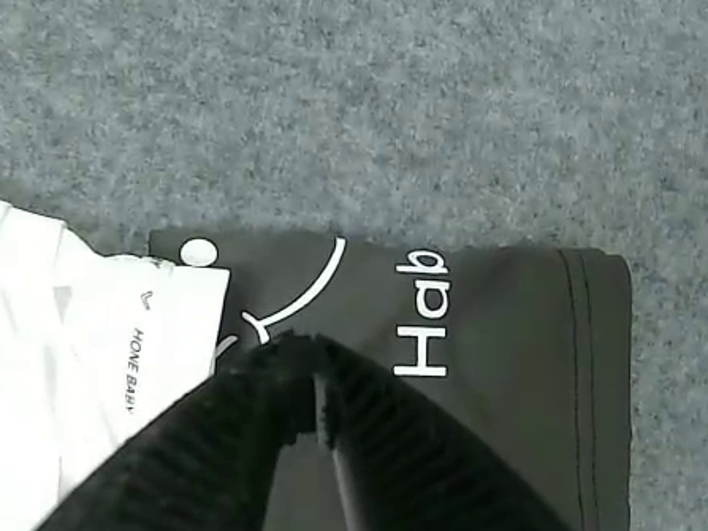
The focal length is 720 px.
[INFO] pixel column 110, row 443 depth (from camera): 224mm
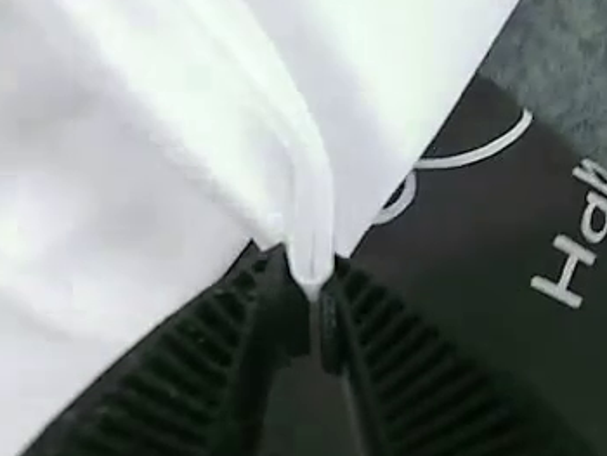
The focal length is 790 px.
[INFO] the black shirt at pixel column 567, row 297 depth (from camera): 223mm
